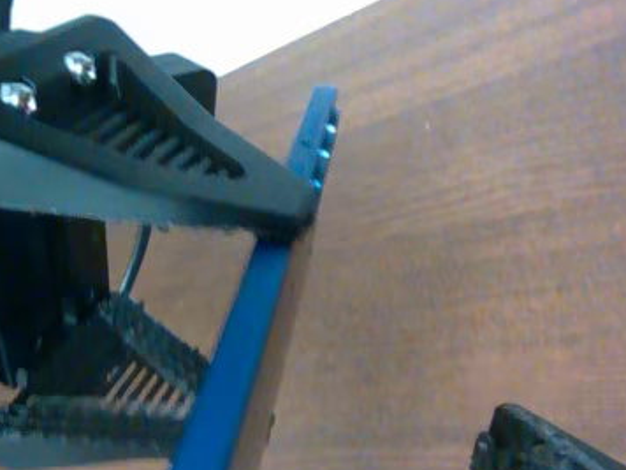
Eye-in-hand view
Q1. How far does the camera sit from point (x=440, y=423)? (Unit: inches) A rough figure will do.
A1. 12 inches

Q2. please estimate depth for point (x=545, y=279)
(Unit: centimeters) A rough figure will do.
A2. 31 centimeters

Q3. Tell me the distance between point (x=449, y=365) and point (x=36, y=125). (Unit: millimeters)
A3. 257 millimeters

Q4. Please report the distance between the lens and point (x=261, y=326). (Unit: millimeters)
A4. 99 millimeters

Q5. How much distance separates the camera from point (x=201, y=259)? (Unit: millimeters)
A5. 475 millimeters

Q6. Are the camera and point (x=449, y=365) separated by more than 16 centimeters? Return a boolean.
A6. true

